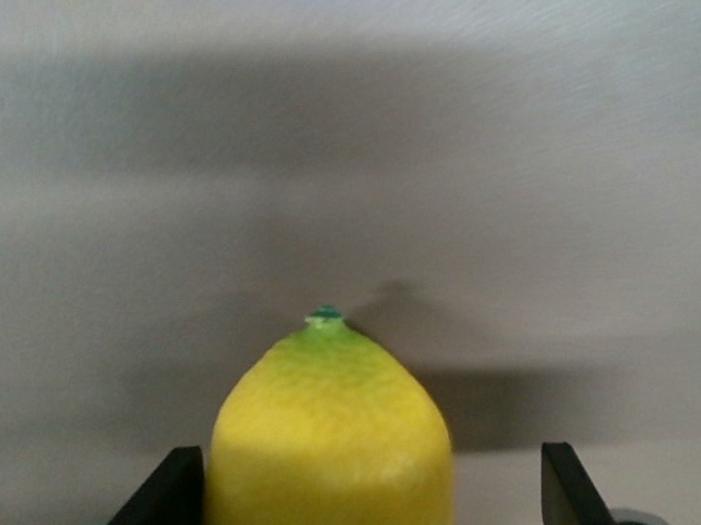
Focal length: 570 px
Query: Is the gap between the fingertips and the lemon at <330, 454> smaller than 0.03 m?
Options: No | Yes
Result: No
